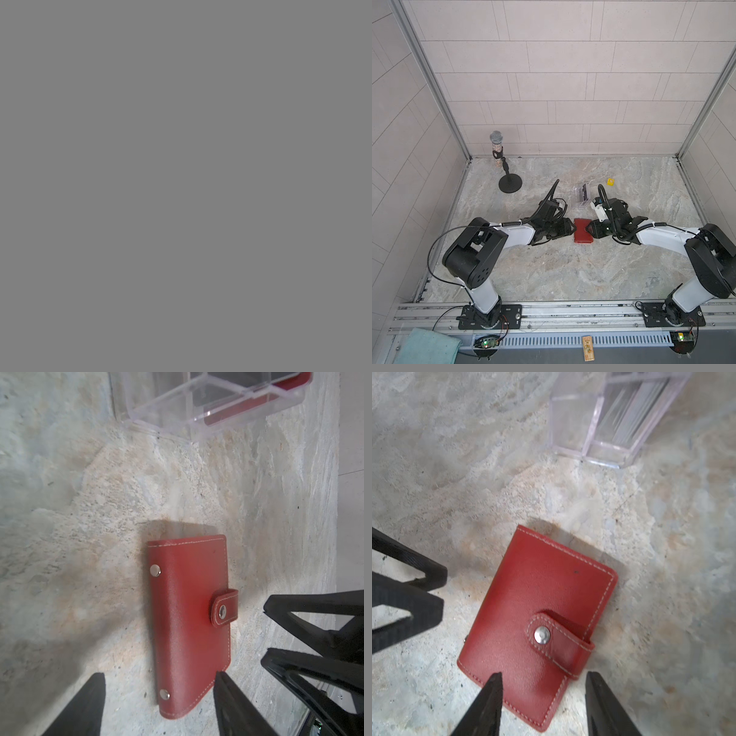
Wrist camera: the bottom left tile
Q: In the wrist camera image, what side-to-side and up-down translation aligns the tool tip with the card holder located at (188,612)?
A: 1.9 centimeters to the right; 0.5 centimeters up
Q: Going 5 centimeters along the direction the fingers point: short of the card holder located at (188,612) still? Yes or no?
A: No
